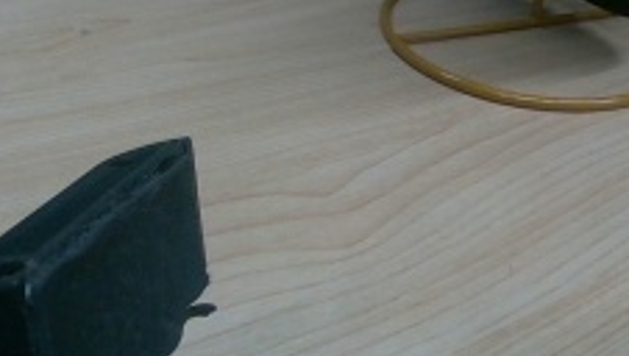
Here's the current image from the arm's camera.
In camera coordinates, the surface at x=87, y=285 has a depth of 71 millimetres.
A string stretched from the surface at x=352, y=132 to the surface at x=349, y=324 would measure 90 millimetres.
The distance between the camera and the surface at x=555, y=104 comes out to 242 millimetres.
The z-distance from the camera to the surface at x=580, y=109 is 241 millimetres.
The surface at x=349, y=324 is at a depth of 171 millimetres.
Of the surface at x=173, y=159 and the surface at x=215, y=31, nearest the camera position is the surface at x=173, y=159.
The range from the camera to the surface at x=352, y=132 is 239 millimetres.
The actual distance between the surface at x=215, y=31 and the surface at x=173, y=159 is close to 230 millimetres.
